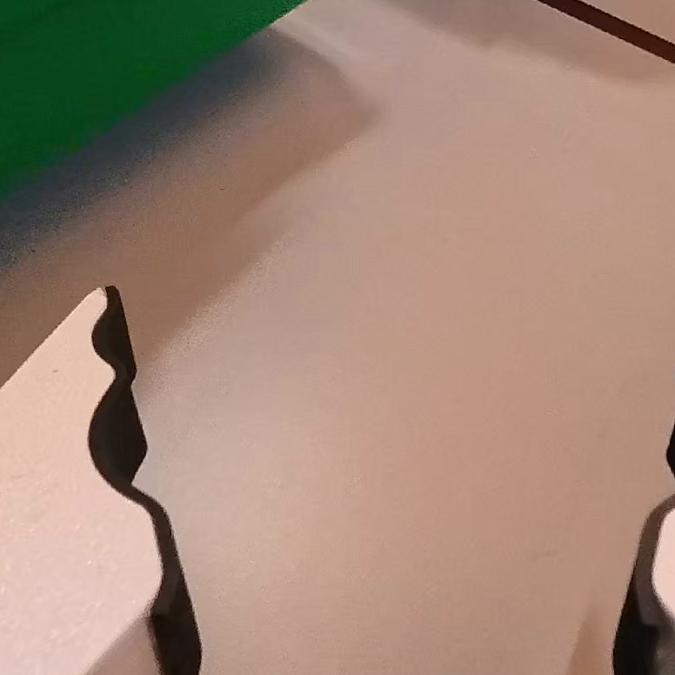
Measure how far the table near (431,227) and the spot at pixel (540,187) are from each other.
6.1 centimetres
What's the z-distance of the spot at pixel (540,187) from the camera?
30.8 centimetres
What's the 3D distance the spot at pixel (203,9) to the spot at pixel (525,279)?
15.5 centimetres
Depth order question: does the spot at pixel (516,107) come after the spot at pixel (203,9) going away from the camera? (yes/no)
Yes
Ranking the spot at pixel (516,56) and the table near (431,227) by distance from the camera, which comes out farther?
The spot at pixel (516,56)
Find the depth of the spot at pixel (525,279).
27.7 centimetres
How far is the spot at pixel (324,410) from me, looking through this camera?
23.5 centimetres
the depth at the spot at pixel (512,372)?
25.2 centimetres
